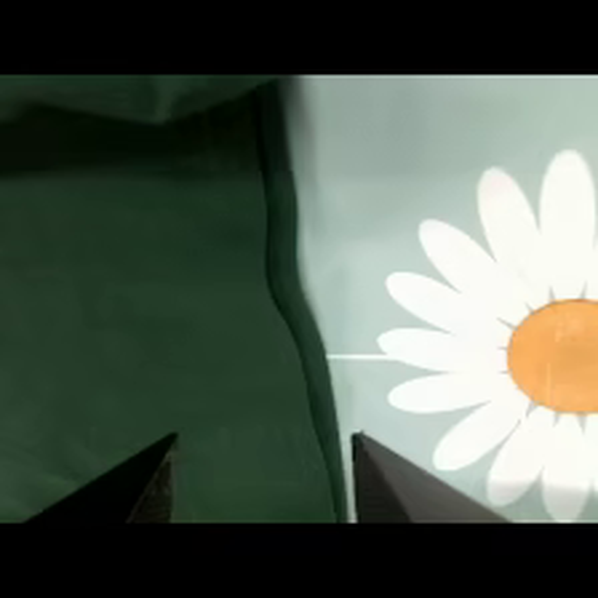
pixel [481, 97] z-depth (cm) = 17.4
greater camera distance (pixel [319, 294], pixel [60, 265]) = pixel [60, 265]
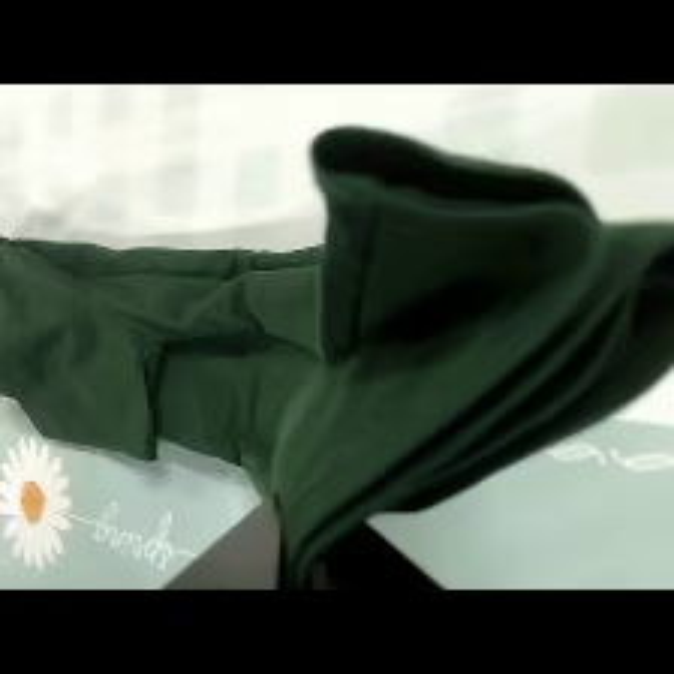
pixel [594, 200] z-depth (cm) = 31.7
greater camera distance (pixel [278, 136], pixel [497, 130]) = pixel [278, 136]
